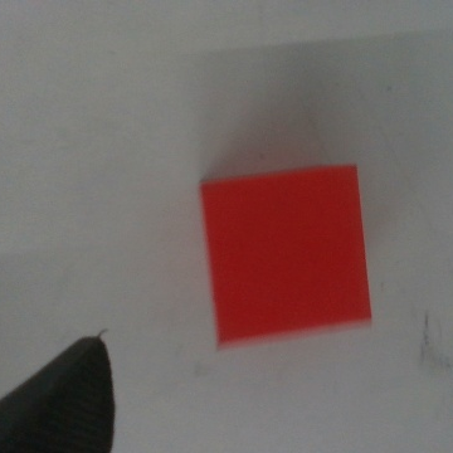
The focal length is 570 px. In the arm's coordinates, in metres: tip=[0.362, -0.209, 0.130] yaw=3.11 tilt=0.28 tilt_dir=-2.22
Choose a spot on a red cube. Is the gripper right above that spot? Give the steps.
Red cube: pixel (286, 252)
Going straight down, the gripper lands at: (249, 301)
Gap right in the image ≈ 0.012 m
Gap up in the image ≈ 0.014 m
Image right, in the arm's axes = (cos(yaw), sin(yaw)) = (cos(3.11), sin(3.11)) = (-1.000, 0.032)
Image up, in the arm's axes = (-sin(yaw), cos(yaw)) = (-0.032, -1.000)
Move = gap right × image right + gap up × image up = 0.012 × (-1.000, 0.032) + 0.014 × (-0.032, -1.000) = (-0.012, -0.014) m
New position = tip + move = (0.362, -0.209) + (-0.012, -0.014) = (0.350, -0.223) m
Length of the move = √((-0.012)² + (-0.014)²) = 0.018 m
Lined up (within 0.02 m)? 0.018 < 0.02, so yes
